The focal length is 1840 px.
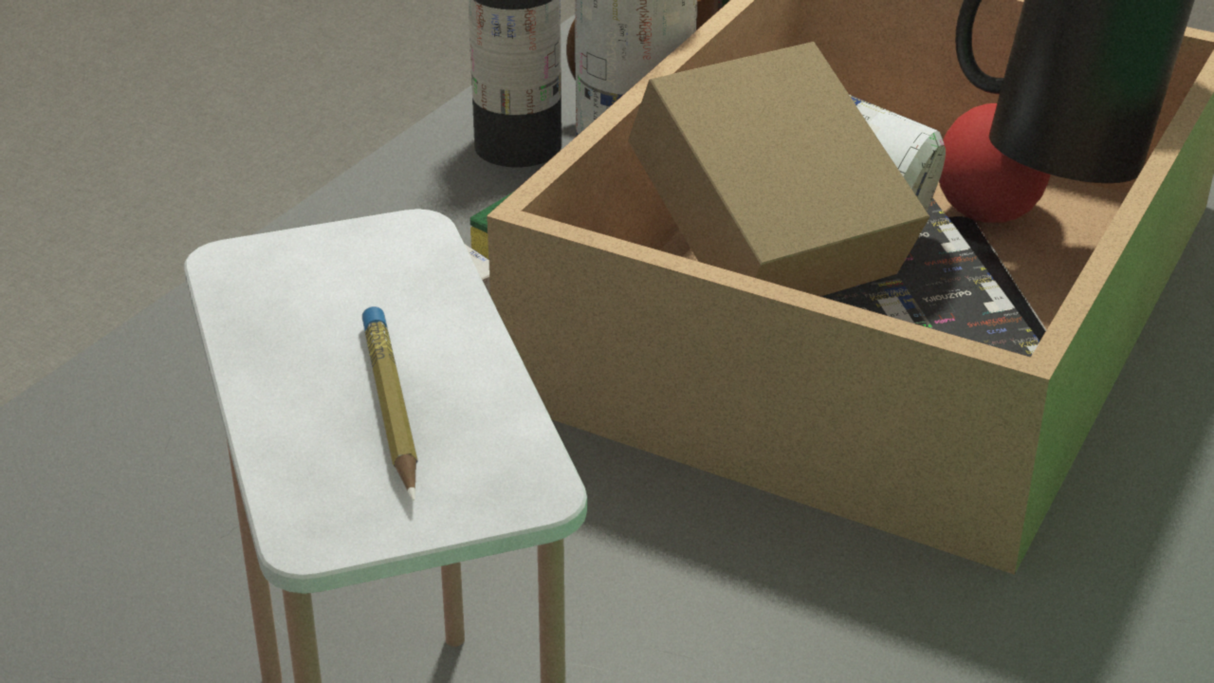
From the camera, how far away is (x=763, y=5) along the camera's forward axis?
1.191m

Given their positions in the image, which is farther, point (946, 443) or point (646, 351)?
point (646, 351)

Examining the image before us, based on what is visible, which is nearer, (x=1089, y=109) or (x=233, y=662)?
(x=233, y=662)

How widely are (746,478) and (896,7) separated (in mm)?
405

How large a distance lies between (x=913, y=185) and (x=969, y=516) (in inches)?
8.41

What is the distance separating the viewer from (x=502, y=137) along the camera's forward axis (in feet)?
4.023

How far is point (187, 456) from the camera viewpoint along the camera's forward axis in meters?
0.984

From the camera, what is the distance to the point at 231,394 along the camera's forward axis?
653mm

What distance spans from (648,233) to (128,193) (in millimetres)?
1478

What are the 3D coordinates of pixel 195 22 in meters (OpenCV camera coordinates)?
(-0.639, -0.496, 2.865)

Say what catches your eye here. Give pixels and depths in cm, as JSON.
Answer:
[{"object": "pencil", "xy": [391, 396], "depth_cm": 63.9}]

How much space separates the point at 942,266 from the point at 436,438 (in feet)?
1.726

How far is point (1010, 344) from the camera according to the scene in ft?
3.355

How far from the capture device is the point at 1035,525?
92.6 centimetres

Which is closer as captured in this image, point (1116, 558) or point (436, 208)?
point (1116, 558)

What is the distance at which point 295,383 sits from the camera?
0.658 metres

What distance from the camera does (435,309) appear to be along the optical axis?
69.7 centimetres

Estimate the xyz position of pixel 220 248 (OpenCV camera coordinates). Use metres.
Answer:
(-0.153, -0.037, 0.732)
